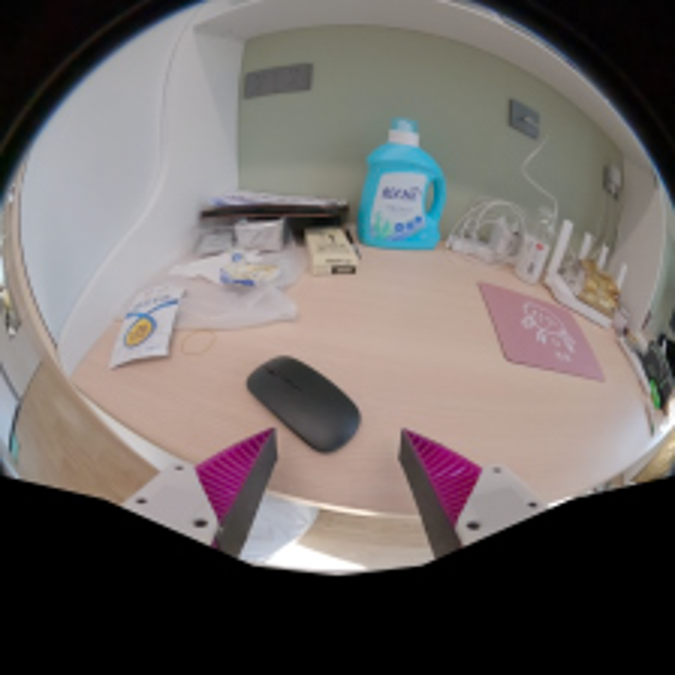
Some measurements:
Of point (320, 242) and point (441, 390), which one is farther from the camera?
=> Point (320, 242).
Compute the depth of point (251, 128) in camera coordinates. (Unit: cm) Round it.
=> About 47 cm.
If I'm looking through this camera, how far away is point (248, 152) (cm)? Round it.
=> About 52 cm.
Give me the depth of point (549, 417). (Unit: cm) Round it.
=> About 22 cm.
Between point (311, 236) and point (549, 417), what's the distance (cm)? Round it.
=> About 47 cm.
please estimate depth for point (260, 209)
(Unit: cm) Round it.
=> About 43 cm.
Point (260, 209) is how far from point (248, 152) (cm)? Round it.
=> About 26 cm.
